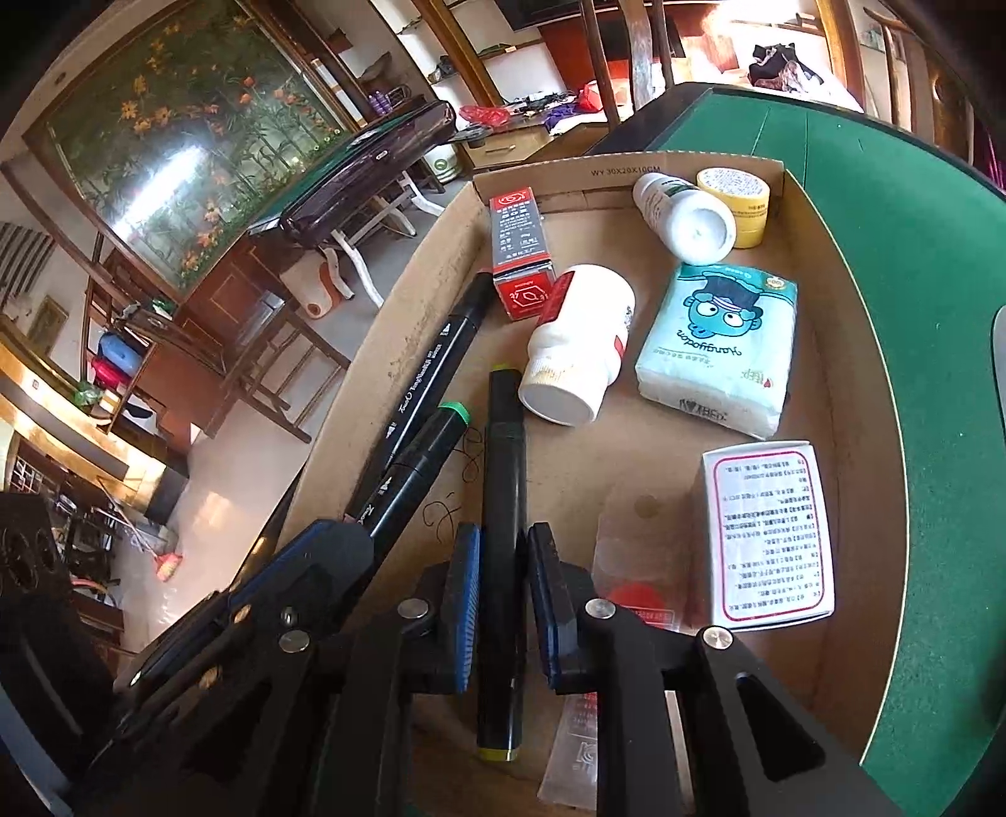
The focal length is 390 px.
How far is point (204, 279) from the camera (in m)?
1.78
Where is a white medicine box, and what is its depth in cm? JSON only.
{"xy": [763, 535], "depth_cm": 7.2}
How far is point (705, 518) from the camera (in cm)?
8.2
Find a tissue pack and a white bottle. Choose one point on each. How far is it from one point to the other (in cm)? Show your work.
Tissue pack: at (717, 351), depth ≈ 11.1 cm
White bottle: at (579, 339), depth ≈ 12.2 cm
Difference across the image ≈ 4.7 cm
Depth difference = 12.2 - 11.1 = 1.1 cm
Straight-line distance = sqrt(difference across the image^2 + depth difference^2) = sqrt(4.7^2 + 1.1^2) = 4.8 cm
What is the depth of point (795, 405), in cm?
11.1
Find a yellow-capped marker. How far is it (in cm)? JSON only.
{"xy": [503, 503], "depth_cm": 12.3}
